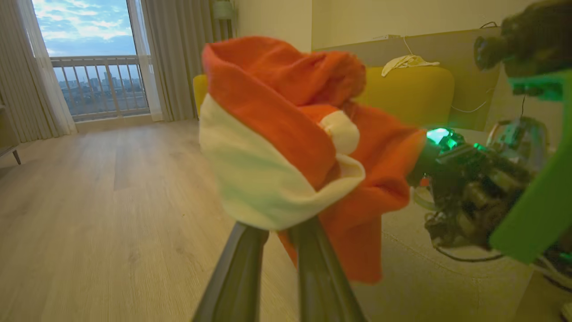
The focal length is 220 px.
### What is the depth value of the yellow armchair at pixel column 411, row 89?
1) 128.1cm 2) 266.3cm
1

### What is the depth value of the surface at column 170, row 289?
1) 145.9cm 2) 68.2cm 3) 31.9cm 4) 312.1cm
2

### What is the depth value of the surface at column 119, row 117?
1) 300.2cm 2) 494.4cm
1

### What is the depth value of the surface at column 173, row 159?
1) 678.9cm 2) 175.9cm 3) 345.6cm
2

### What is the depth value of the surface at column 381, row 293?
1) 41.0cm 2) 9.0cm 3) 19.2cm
1

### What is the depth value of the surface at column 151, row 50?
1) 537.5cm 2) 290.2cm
2

